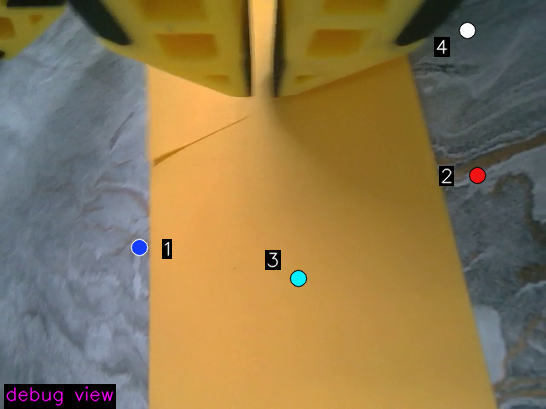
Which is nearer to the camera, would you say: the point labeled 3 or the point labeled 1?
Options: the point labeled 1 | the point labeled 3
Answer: the point labeled 3
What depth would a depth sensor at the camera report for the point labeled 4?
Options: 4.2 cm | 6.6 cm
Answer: 6.6 cm
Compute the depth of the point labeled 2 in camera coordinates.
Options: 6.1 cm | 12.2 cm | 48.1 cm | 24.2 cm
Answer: 6.1 cm
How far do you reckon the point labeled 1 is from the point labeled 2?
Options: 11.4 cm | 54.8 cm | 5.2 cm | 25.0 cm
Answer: 11.4 cm
